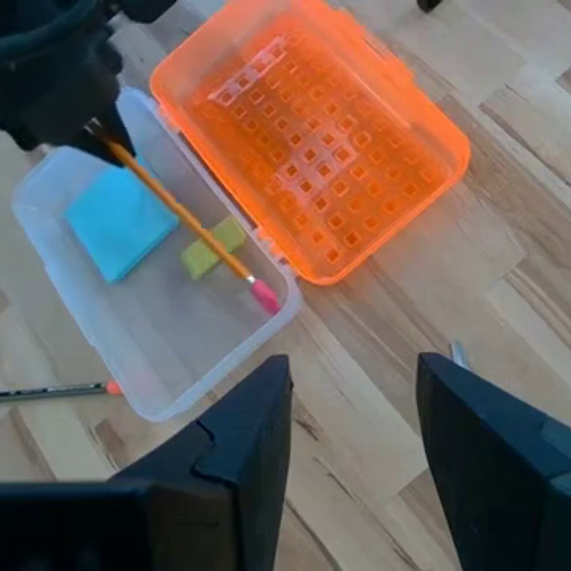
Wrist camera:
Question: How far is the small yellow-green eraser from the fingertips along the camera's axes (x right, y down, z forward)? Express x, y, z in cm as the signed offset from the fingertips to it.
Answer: (-8.6, -4.1, 26.1)

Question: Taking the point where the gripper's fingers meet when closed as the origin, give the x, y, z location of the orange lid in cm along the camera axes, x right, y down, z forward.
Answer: (-1.1, -12.8, 26.4)

